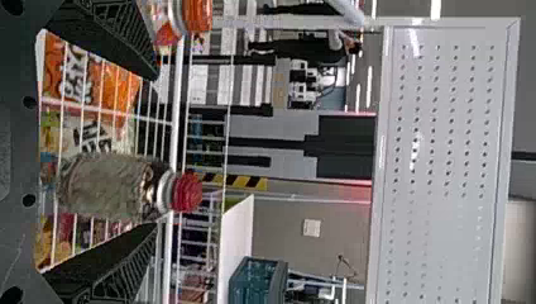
Taking its longest dimension, the bottle at (116, 186) measures about 13 cm.
From the lens, the bottle at (116, 186) is about 24 cm away.
The breadth of the bottle at (116, 186) is about 6 cm.
